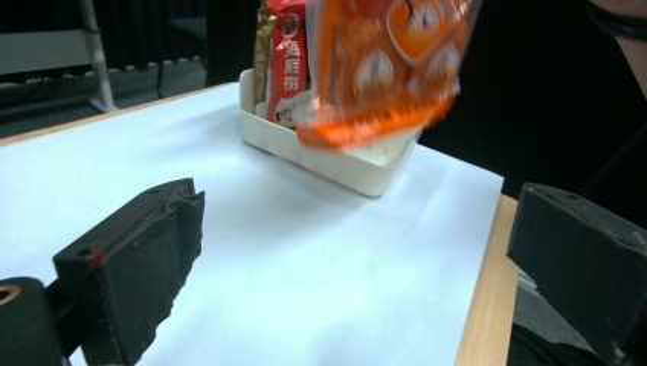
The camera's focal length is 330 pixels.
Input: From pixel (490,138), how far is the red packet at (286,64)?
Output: 56.6 centimetres.
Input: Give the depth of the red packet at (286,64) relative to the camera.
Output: 38.1 centimetres.
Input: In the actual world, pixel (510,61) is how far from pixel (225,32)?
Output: 115.2 centimetres.
